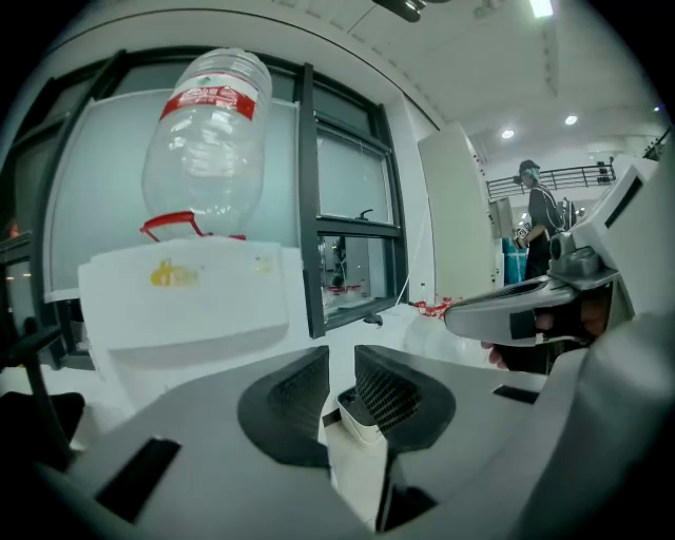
Of the point at [410, 269] and the point at [291, 325], nearest the camera position is the point at [291, 325].
The depth of the point at [192, 253] is 0.132m.
Between the point at [410, 269] and the point at [291, 325], the distance is 1.316m.
